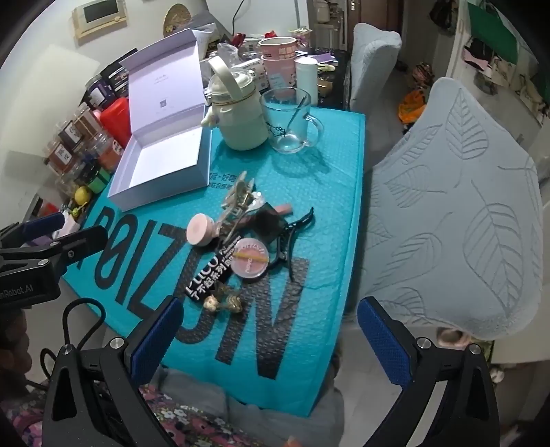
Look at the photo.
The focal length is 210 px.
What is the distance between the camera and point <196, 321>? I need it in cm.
around 27.6 cm
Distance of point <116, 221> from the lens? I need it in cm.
around 38.6 cm
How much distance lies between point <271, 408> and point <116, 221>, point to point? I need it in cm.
around 46.8 cm
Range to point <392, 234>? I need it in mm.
around 344 mm
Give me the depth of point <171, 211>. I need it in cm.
around 36.8 cm
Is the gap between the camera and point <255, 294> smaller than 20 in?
yes
